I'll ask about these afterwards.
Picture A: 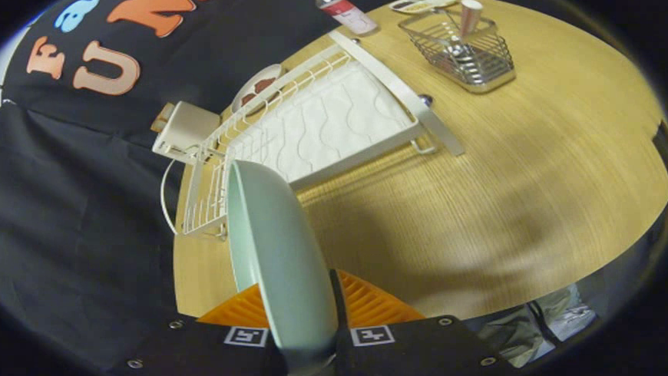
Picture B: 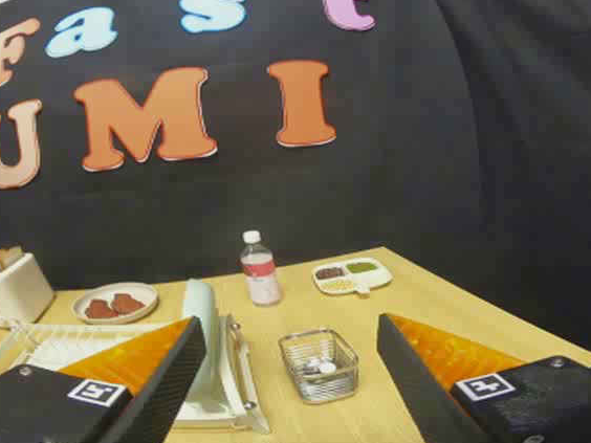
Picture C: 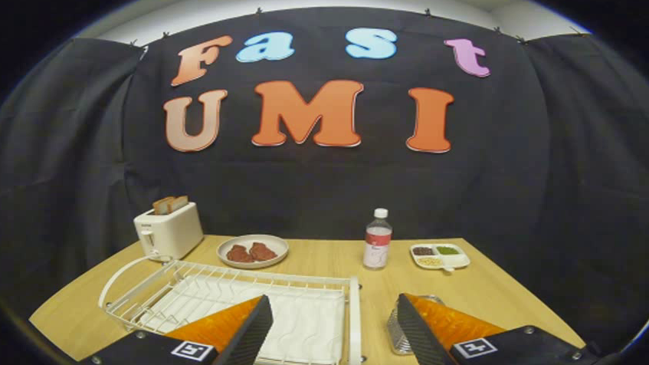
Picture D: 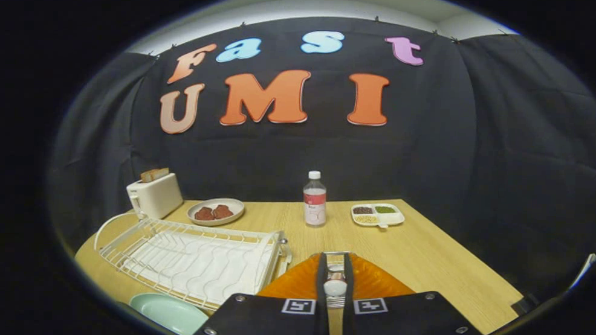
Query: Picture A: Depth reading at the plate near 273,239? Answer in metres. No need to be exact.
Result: 0.09 meters
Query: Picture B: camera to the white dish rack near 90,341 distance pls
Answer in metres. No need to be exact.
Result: 0.50 meters
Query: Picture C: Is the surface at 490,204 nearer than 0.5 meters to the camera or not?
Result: no
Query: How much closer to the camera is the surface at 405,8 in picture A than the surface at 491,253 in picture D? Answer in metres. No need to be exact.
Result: 0.10 meters
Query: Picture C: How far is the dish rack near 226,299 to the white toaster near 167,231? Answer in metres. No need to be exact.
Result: 0.27 meters
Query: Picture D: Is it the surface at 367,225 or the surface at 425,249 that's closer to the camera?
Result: the surface at 425,249
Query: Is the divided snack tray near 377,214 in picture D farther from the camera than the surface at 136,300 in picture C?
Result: yes
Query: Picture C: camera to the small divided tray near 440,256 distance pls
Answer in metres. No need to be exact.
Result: 0.62 meters
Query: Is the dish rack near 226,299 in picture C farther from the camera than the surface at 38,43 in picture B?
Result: no
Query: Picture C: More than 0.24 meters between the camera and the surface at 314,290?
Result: yes
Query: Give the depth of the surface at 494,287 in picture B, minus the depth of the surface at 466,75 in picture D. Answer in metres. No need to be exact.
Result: 0.38 meters
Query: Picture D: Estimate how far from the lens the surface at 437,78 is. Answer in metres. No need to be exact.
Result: 0.61 meters
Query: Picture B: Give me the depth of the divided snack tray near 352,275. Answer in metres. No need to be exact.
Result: 0.72 meters
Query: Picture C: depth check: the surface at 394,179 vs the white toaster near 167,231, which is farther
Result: the surface at 394,179
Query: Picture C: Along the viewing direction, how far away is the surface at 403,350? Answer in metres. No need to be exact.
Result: 0.28 meters
